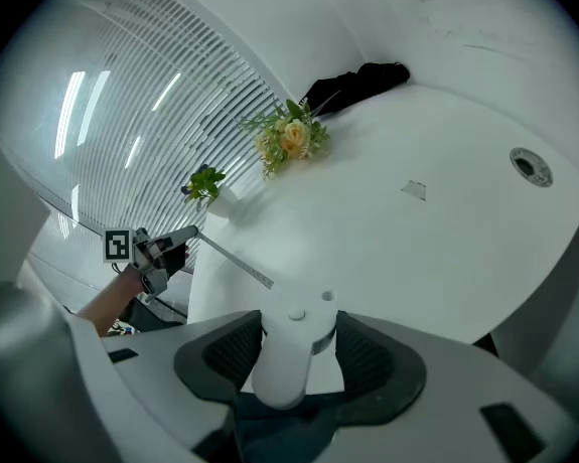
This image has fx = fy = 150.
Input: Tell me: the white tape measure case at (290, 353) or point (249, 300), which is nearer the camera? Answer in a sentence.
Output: Between the white tape measure case at (290, 353) and point (249, 300), the lens is nearest to the white tape measure case at (290, 353).
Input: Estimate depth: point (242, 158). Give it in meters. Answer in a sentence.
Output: Relative to the camera, point (242, 158) sits at a depth of 0.523 meters.
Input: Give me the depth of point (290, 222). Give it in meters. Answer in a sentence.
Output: Point (290, 222) sits 0.249 meters from the camera.
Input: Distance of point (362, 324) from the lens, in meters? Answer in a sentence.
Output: The distance from the camera to point (362, 324) is 0.070 meters.
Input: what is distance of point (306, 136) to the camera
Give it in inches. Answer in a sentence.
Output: The distance between the lens and point (306, 136) is 9.5 inches.
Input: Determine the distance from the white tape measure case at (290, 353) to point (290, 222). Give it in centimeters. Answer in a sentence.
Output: The real-world distance between the white tape measure case at (290, 353) and point (290, 222) is approximately 19.4 centimeters.
